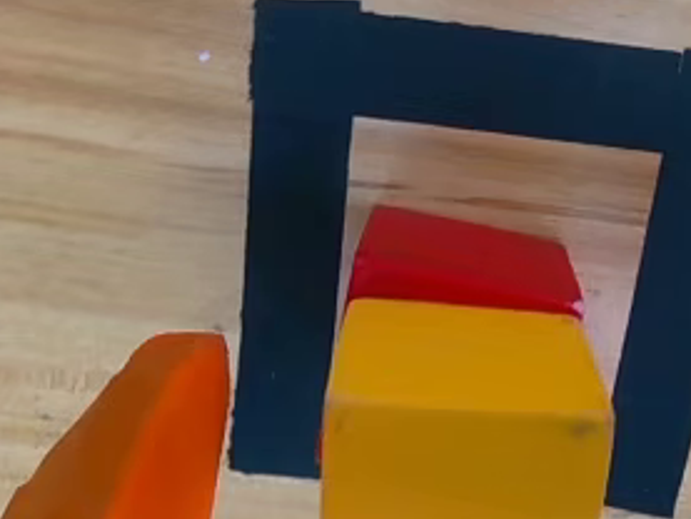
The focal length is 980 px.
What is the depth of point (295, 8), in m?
0.19
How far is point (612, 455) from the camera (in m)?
0.22
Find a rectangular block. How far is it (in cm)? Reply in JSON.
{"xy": [465, 412], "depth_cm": 12.8}
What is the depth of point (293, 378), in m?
0.21
